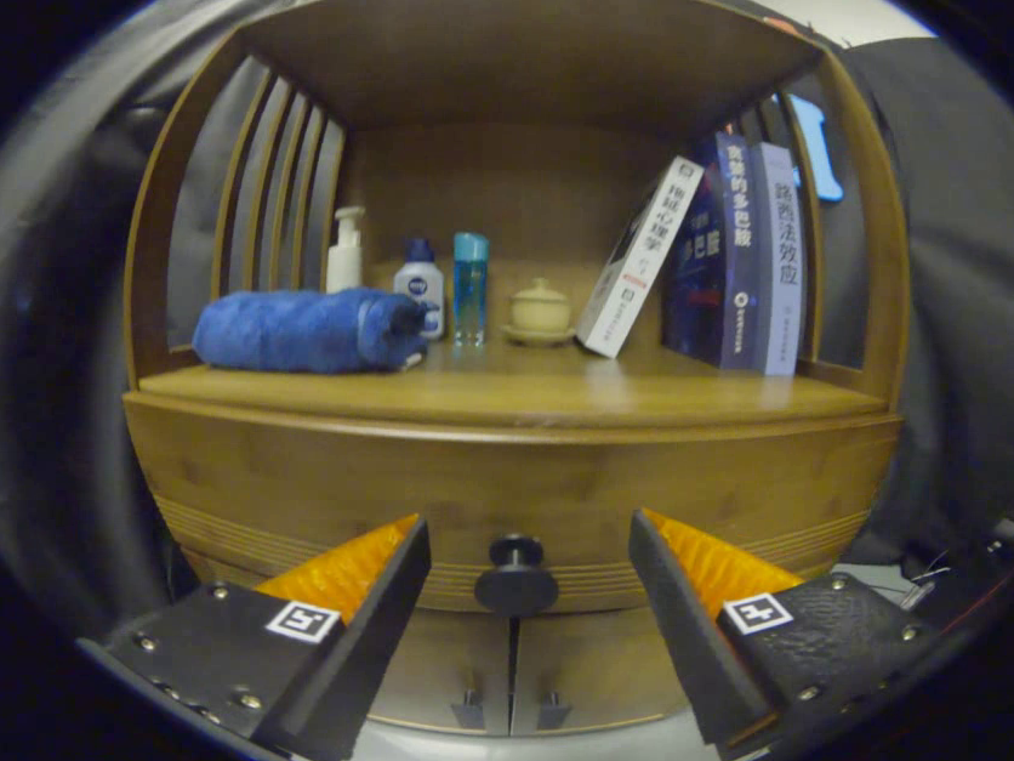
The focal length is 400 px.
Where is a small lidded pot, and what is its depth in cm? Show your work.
Position in the image: (540, 308)
Endpoints: (508, 311), (571, 311)
Apparent size = 571 − 508 = 63 px
Actual size ≈ 7.0 cm
Depth = focal length × actual size ÷ apparent size = 400 × 7.0 ÷ 63 = 44.4 cm
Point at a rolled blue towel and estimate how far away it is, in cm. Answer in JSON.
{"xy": [306, 330], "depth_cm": 22.9}
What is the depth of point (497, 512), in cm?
18.3
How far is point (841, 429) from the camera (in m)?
0.19
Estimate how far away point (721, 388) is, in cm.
25.3
